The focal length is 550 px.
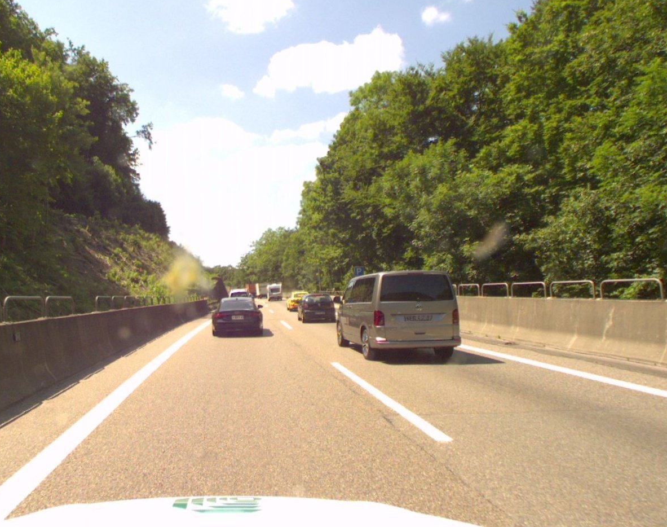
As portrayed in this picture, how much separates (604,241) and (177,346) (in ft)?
49.1

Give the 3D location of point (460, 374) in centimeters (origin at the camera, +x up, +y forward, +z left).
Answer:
(-196, 1039, -211)

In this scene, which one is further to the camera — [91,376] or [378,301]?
[378,301]

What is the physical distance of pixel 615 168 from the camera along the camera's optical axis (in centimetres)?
2001

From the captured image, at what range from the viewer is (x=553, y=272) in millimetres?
22753

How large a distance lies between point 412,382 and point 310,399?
2.27 m

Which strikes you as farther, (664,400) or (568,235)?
(568,235)

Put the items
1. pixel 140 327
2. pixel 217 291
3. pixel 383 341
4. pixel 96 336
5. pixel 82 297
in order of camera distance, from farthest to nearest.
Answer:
pixel 217 291 > pixel 82 297 > pixel 140 327 > pixel 96 336 > pixel 383 341

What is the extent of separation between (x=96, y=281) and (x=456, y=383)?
4339 centimetres

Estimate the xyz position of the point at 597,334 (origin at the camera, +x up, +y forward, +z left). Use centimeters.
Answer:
(-156, 1341, -548)

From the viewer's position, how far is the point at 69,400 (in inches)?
287

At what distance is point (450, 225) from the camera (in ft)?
107

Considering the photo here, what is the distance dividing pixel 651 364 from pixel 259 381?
7.23 meters

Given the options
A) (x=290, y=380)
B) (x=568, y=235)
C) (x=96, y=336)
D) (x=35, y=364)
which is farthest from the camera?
(x=568, y=235)

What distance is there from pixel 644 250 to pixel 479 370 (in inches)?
470

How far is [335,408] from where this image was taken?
24.0 ft

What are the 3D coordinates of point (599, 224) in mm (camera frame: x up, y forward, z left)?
(1222, 21103, -8586)

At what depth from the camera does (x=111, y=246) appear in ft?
203

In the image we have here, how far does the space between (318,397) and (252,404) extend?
3.61ft

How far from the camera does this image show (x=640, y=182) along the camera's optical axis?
18.7 m

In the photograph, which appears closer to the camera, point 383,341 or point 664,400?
point 664,400

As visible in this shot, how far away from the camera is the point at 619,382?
972cm

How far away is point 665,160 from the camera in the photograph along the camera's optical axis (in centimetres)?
1993
